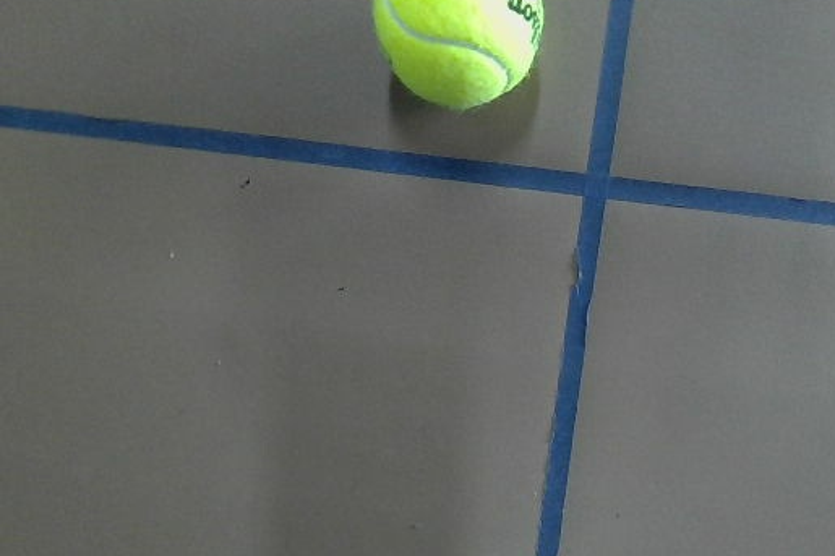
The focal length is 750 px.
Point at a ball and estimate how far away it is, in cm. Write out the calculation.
Pixel: (458, 23)
Endpoints: (375, 29), (542, 29)
Apparent size = 542 - 375 = 167 px
True size: about 6.4 cm
Distance from the camera = focal length * true size / apparent size = 750 * 6.4 / 167 = 28.7 cm
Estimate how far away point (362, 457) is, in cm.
34.8
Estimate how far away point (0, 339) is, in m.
0.354
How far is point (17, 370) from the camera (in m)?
0.355
